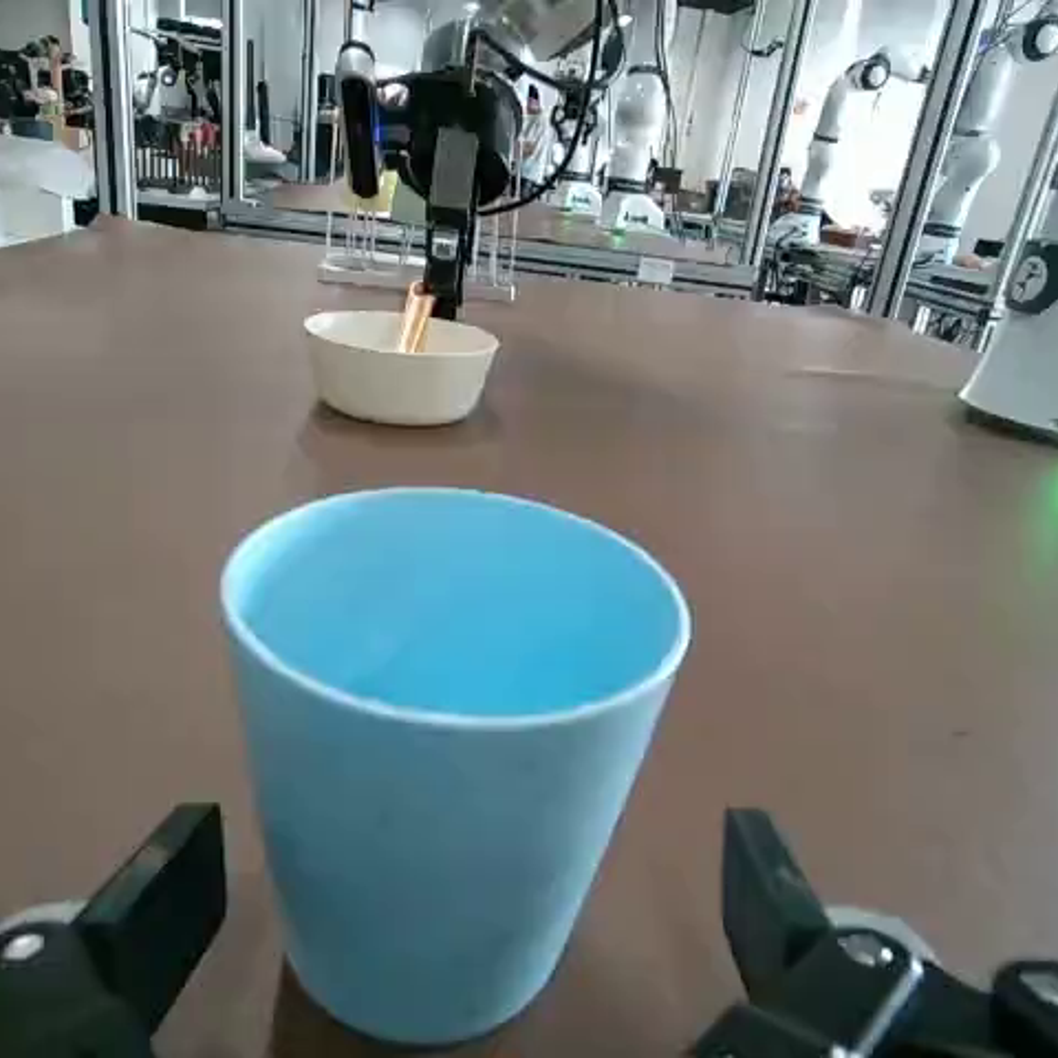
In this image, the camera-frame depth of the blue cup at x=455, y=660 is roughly 179 mm.
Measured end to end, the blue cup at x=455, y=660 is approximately 100 mm.
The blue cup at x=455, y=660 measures 62 mm across.
